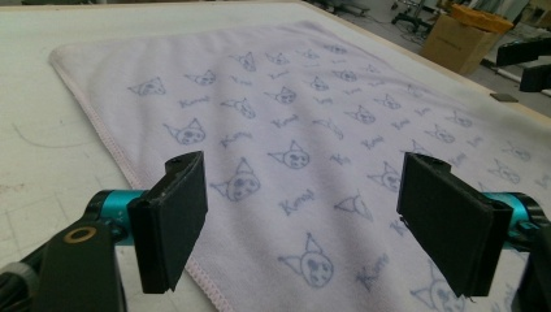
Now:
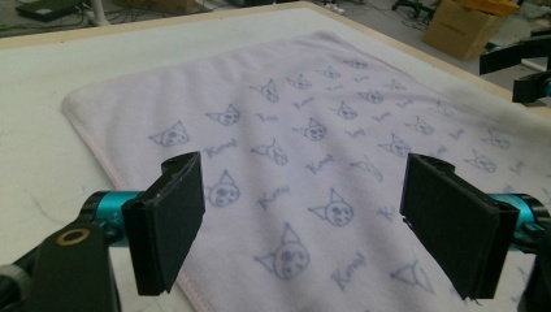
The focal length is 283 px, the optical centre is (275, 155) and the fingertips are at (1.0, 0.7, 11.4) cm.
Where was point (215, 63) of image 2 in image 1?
[200, 37]
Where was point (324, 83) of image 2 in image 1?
[301, 62]
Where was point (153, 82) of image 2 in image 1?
[139, 46]
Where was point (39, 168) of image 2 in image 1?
[22, 102]
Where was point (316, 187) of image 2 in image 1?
[278, 138]
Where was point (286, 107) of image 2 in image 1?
[262, 76]
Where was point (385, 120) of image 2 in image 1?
[354, 94]
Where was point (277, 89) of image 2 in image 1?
[255, 61]
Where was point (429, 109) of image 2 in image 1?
[399, 90]
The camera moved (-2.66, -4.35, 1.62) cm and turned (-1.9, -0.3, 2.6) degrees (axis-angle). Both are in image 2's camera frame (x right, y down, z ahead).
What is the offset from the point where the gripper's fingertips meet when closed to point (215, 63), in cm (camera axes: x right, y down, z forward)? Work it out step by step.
In image 1: (200, 37)
Lens distortion: small
Corrected for the turn = (200, 37) rotated by (1.9, 0.3, -2.6) degrees = (195, 30)
Disparity in y = 30 - 63 = -33 px
Pixels from centre = 30 - 155 = -125 px
Depth = (focal length * move down - pixels from centre * move ahead) / disparity = (283 * (-4.35) - (-125) * 1.62) / (-33) = (-1231.05 - (-202.5)) / (-33) = -1028.55 / (-33) = 31.2 cm
Right of the camera ~ -6.7 cm
Down from the camera ~ -10.3 cm
Offset = (right, down, depth) - fingertips = (-6.7, -10.3, 31.2) - (1.0, 0.7, 11.4) = (-7.7, -11.0, 19.8) cm
Would the fingertips close on that exact spot? no
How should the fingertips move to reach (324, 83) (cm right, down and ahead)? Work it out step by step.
In image 1: (301, 62)
Lens distortion: small
Corrected for the turn = (301, 62) rotated by (1.9, 0.3, -2.6) degrees = (298, 50)
Disparity in y = 50 - 83 = -33 px
Pixels from centre = 50 - 155 = -105 px
Depth = (focal length * move down - pixels from centre * move ahead) / disparity = (283 * (-4.35) - (-105) * 1.62) / (-33) = (-1231.05 - (-170.1)) / (-33) = -1060.95 / (-33) = 32.1 cm
Right of the camera = (x - centre x) * depth / focal length = (324 - 275) * 32.1 / 283 = 5.6 cm
Down from the camera = (y - centre y) * depth / focal length = (83 - 155) * 32.1 / 283 = -8.2 cm
Offset = (right, down, depth) - fingertips = (5.6, -8.2, 32.1) - (1.0, 0.7, 11.4) = (4.6, -8.9, 20.7) cm
Would the fingertips close on that exact spot? no
